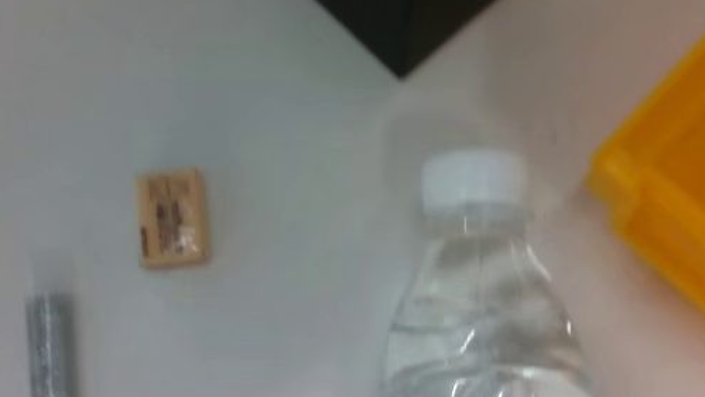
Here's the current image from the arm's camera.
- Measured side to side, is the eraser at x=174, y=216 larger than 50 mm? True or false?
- False.
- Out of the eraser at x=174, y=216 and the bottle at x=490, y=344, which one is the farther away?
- The eraser is the farther one.
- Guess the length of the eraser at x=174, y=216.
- I'd put the eraser at x=174, y=216 at 32 mm.
